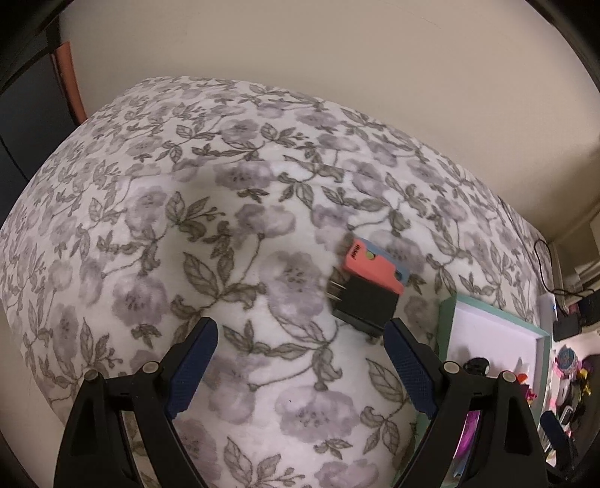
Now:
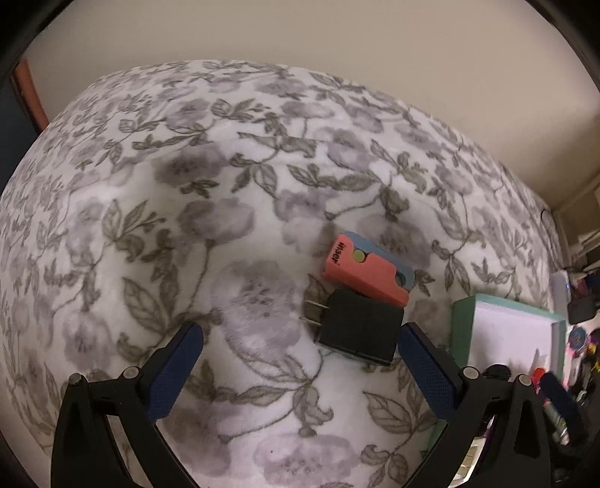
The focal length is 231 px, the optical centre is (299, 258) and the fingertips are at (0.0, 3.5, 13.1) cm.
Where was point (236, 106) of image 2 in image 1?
[281, 132]
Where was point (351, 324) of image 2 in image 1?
[362, 300]
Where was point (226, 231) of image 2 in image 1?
[273, 229]
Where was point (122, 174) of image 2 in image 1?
[185, 173]
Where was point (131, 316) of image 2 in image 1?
[189, 282]
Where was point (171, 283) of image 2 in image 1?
[227, 260]
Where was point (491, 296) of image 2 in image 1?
[475, 300]
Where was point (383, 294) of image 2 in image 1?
[385, 284]
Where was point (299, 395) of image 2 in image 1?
[318, 354]
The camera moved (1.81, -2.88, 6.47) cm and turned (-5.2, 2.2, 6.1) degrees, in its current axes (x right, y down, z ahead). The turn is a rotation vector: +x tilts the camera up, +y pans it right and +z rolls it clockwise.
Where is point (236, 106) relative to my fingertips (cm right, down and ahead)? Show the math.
Match in image 1: (281, 132)
Lens distortion: too large to triangulate
Depth by eye: about 24.1 cm
Right of the camera: about -8.0 cm
Down from the camera: about -19.5 cm
Offset = (right, down, depth) - fingertips = (-8.0, -19.5, 24.1) - (0.0, 3.5, 13.1) = (-8.0, -23.0, 11.0) cm
Between the fingers? no
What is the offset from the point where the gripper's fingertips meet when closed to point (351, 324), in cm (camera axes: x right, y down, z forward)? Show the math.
Match in image 1: (362, 300)
Lens distortion: small
Corrected for the turn = (362, 300) rotated by (5.2, -2.2, -6.1) degrees = (355, 272)
Disparity in y = 272 - 324 = -52 px
Pixels from centre = 272 - 258 = 14 px
Depth = (focal length * move down - pixels from centre * move ahead) / disparity = (231 * (-2.88) - 14 * 6.47) / (-52) = (-665.28 - 90.58) / (-52) = -755.86 / (-52) = 14.5 cm
Right of the camera: about 3.5 cm
Down from the camera: about 4.3 cm
Offset = (right, down, depth) - fingertips = (3.5, 4.3, 14.5) - (0.0, 3.5, 13.1) = (3.5, 0.8, 1.4) cm
Between the fingers? maybe
